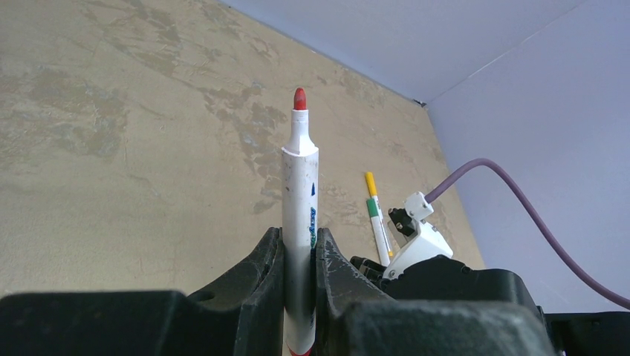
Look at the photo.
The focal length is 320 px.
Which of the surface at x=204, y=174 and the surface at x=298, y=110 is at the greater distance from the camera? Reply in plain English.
The more distant is the surface at x=204, y=174.
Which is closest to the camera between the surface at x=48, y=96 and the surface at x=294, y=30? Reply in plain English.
Closer: the surface at x=48, y=96
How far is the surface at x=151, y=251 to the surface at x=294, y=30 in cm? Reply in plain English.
47.9 centimeters
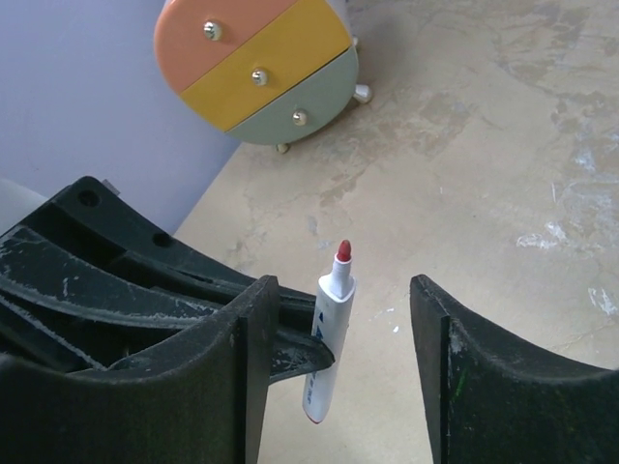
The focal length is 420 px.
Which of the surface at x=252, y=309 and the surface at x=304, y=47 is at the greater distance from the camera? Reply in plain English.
The more distant is the surface at x=304, y=47.
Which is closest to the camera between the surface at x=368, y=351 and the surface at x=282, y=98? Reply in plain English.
Closer: the surface at x=368, y=351
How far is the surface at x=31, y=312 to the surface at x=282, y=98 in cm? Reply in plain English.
45.2 centimeters
